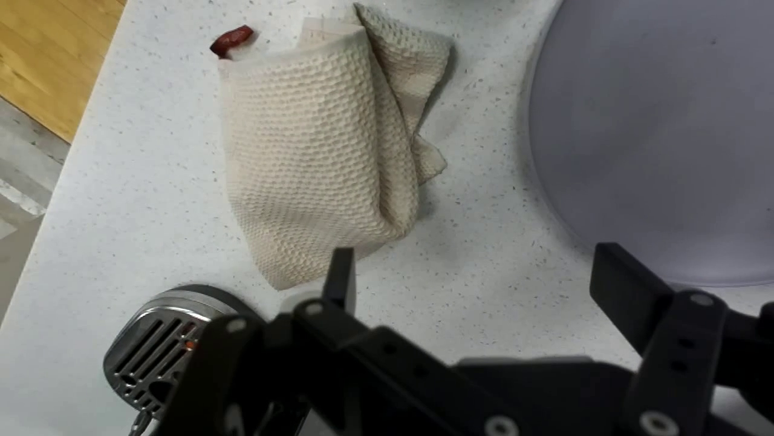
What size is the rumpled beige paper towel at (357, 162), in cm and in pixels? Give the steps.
Real span ~ 14.2 cm
Edge pixels: (301, 27), (390, 241)
Apparent span = sqrt((390 - 301)**2 + (241 - 27)**2) = 232 px
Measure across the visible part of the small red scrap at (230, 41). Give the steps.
Real span ~ 2.8 cm
Edge pixels: (216, 55), (247, 26)
Apparent span = sqrt((247 - 216)**2 + (55 - 26)**2) = 42 px
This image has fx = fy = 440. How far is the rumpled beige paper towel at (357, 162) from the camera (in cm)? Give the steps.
Distance = focal length * real span / apparent span = 440 * 14.2 / 232 = 26.9 cm
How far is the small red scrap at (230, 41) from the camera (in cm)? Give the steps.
Distance = focal length * real span / apparent span = 440 * 2.8 / 42 = 29.3 cm
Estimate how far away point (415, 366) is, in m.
0.08
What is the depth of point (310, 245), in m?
0.34
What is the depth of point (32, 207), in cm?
160.6
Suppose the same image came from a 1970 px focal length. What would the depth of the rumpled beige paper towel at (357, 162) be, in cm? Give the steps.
Distance = focal length * real span / apparent span = 1970 * 14.2 / 232 = 120.6 cm
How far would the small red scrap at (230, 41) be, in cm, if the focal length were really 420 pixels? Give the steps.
Distance = focal length * real span / apparent span = 420 * 2.8 / 42 = 28.0 cm
